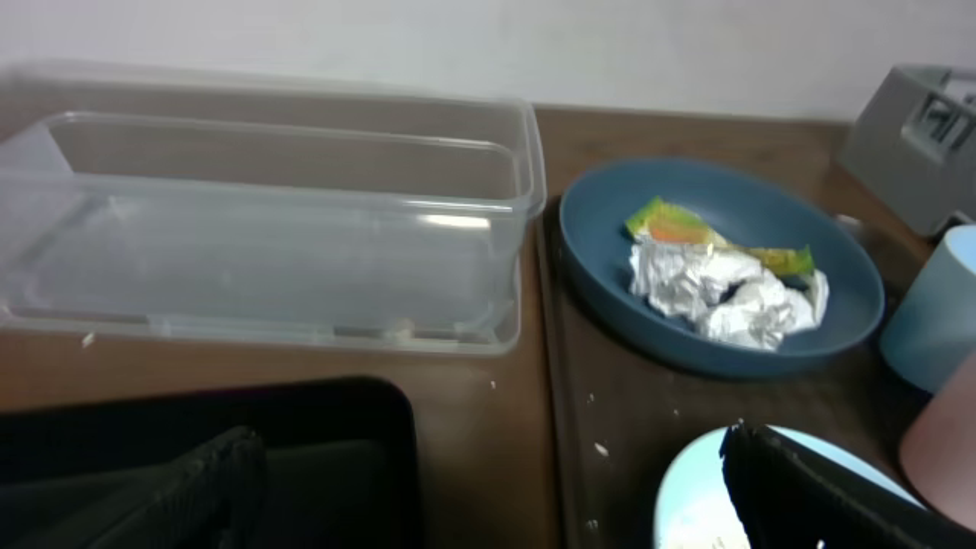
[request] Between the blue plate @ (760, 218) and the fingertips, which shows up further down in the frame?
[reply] The fingertips are further down in the frame.
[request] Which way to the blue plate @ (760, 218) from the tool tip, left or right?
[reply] It's right for the blue plate @ (760, 218).
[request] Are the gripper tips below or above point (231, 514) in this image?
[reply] In the image, the gripper tips are above point (231, 514).
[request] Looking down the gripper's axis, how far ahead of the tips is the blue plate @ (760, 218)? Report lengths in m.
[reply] It's 0.288m.
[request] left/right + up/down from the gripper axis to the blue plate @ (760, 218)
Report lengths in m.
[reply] Move 0.206m right and 0.055m down.
